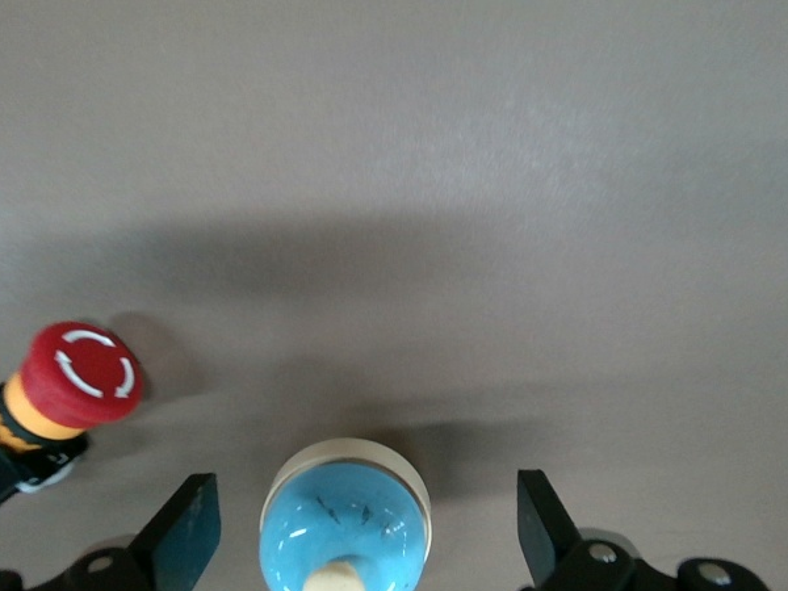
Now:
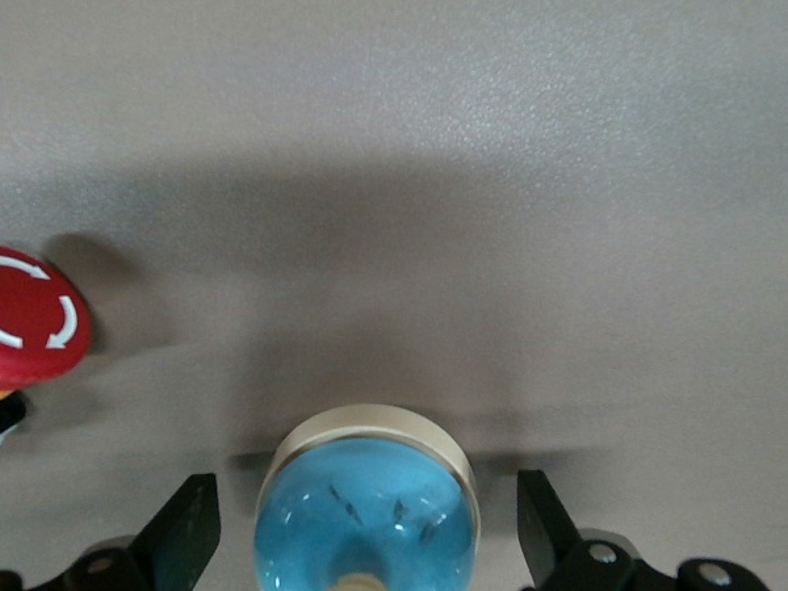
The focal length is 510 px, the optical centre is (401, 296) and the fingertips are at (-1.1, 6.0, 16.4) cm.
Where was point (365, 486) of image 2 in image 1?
[342, 498]
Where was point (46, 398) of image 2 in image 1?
[102, 435]
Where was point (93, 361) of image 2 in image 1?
[141, 407]
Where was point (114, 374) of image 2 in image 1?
[155, 416]
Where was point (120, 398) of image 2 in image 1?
[160, 434]
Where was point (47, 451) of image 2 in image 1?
[102, 475]
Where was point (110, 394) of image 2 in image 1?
[152, 431]
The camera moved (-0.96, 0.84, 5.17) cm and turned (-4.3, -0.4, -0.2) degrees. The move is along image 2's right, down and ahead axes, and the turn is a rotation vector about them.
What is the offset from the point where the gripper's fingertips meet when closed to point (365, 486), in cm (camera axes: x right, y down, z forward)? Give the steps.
In image 1: (342, 498)
Lens distortion: small
Corrected for the turn = (342, 498) rotated by (4.3, 0.4, 0.2) degrees = (346, 455)
Shift in y = 455 - 486 = -31 px
Pixels from centre = 455 - 296 = 159 px
Depth = (focal length * move down - pixels from centre * move ahead) / shift = (510 * 0.84 - 159 * 5.17) / (-31) = (428.4 - 822.03) / (-31) = -393.63 / (-31) = 12.7 cm
Right of the camera = (x - centre x) * depth / focal length = (365 - 401) * 12.7 / 510 = -0.9 cm
Down from the camera = (y - centre y) * depth / focal length = (486 - 296) * 12.7 / 510 = 4.7 cm
From the fingertips = (right, down, depth) - fingertips = (-0.9, 4.7, 12.7) - (-1.1, 6.0, 16.4) = (0.2, -1.3, -3.7) cm
Is that point where the fingertips would close? maybe
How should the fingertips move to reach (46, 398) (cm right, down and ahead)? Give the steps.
In image 1: (102, 435)
Lens distortion: small
Corrected for the turn = (102, 435) rotated by (4.3, 0.4, 0.2) degrees = (111, 393)
Shift in x = 111 - 46 = 65 px
Pixels from centre = 111 - 401 = -290 px
Depth = (focal length * move right - pixels from centre * move ahead) / shift = (510 * (-0.96) - (-290) * 5.17) / 65 = (-489.6 - (-1499.3)) / 65 = 1009.7 / 65 = 15.5 cm
Right of the camera = (x - centre x) * depth / focal length = (46 - 401) * 15.5 / 510 = -10.8 cm
Down from the camera = (y - centre y) * depth / focal length = (398 - 296) * 15.5 / 510 = 3.1 cm
From the fingertips = (right, down, depth) - fingertips = (-10.8, 3.1, 15.5) - (-1.1, 6.0, 16.4) = (-9.7, -2.9, -0.9) cm
Is that point where the fingertips would close? no
